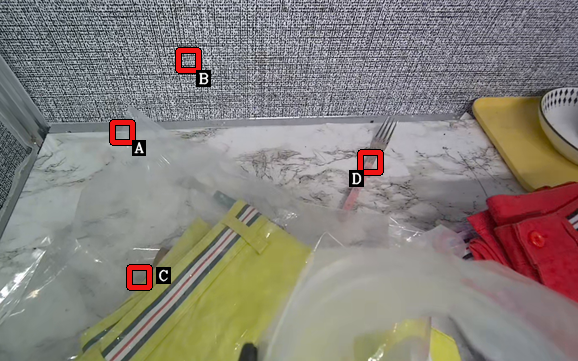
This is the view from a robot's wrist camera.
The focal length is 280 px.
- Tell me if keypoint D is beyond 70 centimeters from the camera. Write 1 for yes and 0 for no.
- 0
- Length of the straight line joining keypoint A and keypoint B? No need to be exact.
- Approximately 16 centimeters.
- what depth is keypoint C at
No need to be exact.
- Approximately 32 centimeters.
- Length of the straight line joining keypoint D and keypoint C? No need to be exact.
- Approximately 38 centimeters.
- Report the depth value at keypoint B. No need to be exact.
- Approximately 45 centimeters.
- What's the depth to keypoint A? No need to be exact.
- Approximately 45 centimeters.
